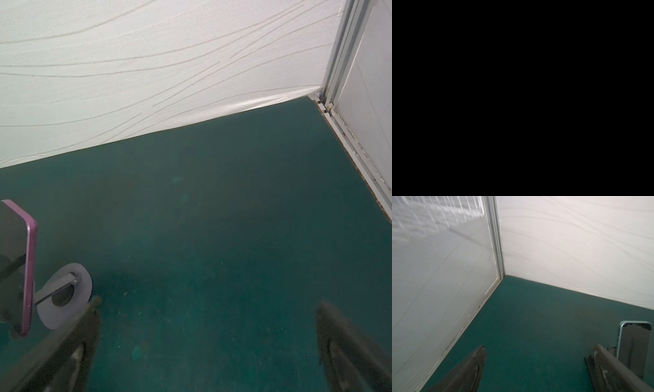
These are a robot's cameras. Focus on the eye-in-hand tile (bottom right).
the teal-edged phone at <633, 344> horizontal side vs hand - right
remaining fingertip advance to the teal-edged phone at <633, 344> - 10 cm
